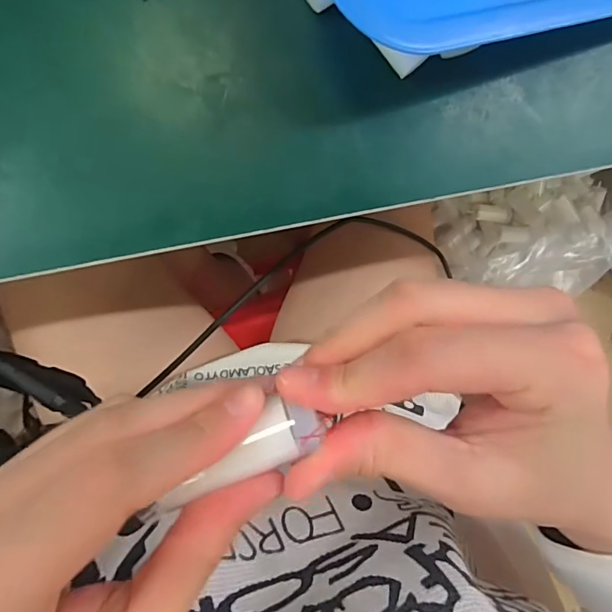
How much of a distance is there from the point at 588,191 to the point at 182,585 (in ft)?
2.11

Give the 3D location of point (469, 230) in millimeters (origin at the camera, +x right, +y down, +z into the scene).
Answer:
(212, -99, 577)

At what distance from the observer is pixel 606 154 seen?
8.40 inches

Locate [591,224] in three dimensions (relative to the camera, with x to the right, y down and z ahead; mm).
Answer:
(378, -108, 575)

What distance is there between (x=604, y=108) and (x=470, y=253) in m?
0.39

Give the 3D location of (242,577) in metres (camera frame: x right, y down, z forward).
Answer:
(-0.026, 0.116, 0.223)

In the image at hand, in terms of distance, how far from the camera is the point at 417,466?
141mm

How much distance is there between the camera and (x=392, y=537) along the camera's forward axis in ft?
0.75

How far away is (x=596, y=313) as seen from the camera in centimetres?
98.5

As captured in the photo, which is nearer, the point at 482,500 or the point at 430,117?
the point at 482,500

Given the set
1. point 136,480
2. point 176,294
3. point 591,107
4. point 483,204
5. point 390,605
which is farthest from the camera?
point 483,204

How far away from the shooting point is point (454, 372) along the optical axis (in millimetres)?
125

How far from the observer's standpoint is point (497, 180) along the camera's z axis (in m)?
0.22

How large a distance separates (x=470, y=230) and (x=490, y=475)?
1.608 feet

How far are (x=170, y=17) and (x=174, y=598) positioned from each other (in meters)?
0.22

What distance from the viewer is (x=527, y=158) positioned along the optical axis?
21.4 centimetres

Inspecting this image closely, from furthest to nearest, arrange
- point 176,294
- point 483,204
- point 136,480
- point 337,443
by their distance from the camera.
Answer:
point 483,204
point 176,294
point 337,443
point 136,480

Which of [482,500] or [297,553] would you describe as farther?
[297,553]

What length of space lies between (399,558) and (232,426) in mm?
125

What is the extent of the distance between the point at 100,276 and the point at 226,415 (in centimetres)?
29.2

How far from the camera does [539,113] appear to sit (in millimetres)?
210

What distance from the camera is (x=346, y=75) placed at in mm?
212

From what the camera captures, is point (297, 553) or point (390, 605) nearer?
point (390, 605)
